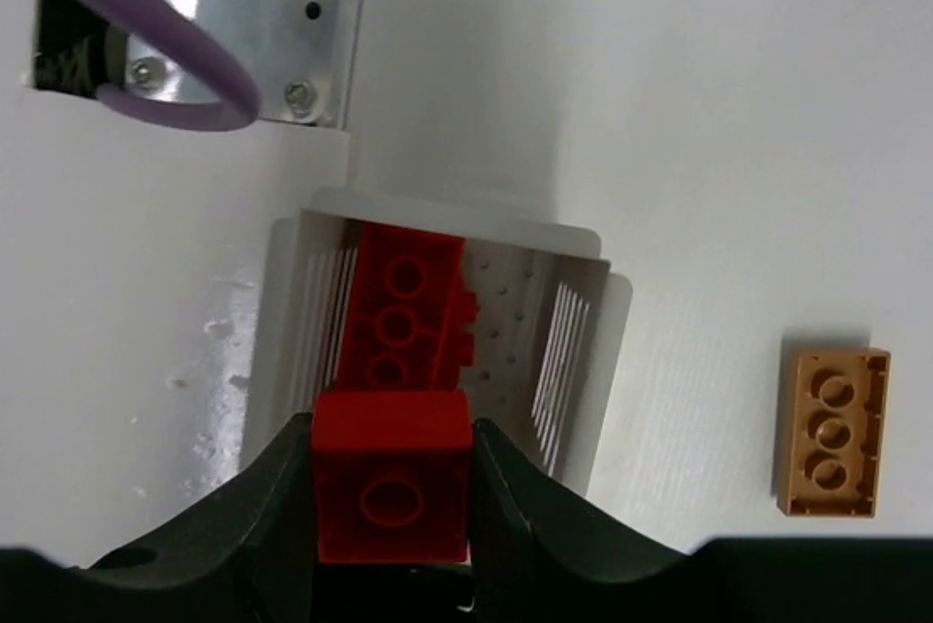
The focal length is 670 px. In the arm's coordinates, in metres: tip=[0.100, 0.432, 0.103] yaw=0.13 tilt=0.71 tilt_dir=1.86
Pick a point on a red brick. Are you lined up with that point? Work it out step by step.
Red brick: pixel (395, 503)
Going straight down, the gripper lands at: (392, 430)
Offset right in the image ≈ 0.003 m
Offset up in the image ≈ -0.009 m
Image right, in the arm's axes = (cos(yaw), sin(yaw)) = (cos(0.13), sin(0.13)) = (0.992, 0.130)
Image up, in the arm's axes = (-sin(yaw), cos(yaw)) = (-0.130, 0.992)
Move = offset right * image right + offset up * image up = 0.003 * (0.992, 0.130) + (-0.009) * (-0.130, 0.992) = (0.004, -0.009) m
Goal = tip + move = (0.100, 0.432) + (0.004, -0.009) = (0.104, 0.423) m
Distance to move = sqrt(0.004^2 + (-0.009)^2) = 0.010 m
Lined up (within 0.02 m)? 0.010 < 0.02, so yes
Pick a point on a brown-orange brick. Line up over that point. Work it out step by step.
Brown-orange brick: pixel (829, 431)
Going straight down, the gripper lands at: (392, 430)
Offset right in the image ≈ 0.149 m
Offset up in the image ≈ -0.031 m
Image right, in the arm's axes = (cos(yaw), sin(yaw)) = (cos(0.13), sin(0.13)) = (0.992, 0.130)
Image up, in the arm's axes = (-sin(yaw), cos(yaw)) = (-0.130, 0.992)
Move = offset right * image right + offset up * image up = 0.149 * (0.992, 0.130) + (-0.031) * (-0.130, 0.992) = (0.152, -0.011) m
Goal = tip + move = (0.100, 0.432) + (0.152, -0.011) = (0.252, 0.421) m
Distance to move = sqrt(0.152^2 + (-0.011)^2) = 0.152 m
Lined up to begin with (within 0.02 m)? 0.152 >= 0.02, so no
